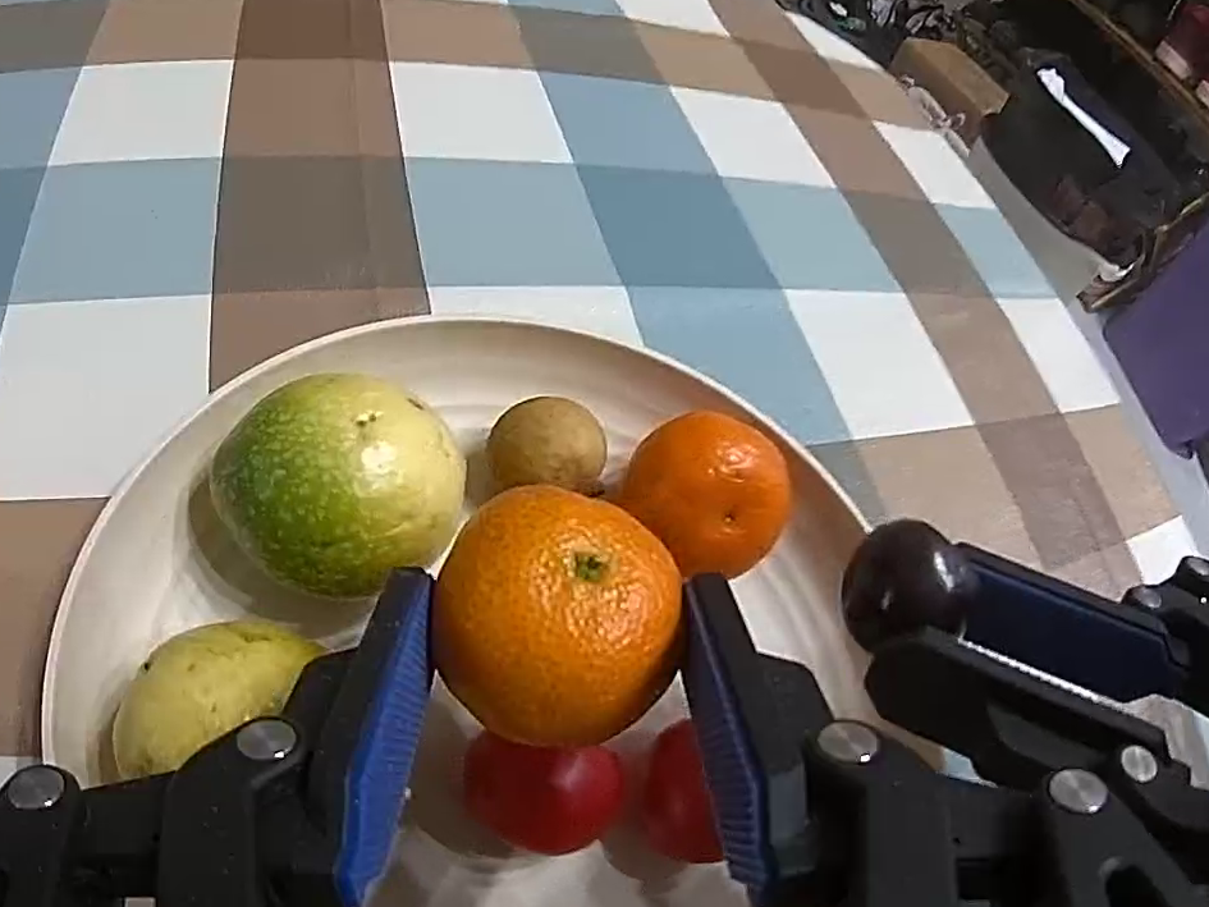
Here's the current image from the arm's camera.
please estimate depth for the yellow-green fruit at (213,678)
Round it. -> 0.11 meters
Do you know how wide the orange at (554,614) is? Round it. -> 0.04 meters
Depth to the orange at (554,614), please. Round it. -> 0.11 meters
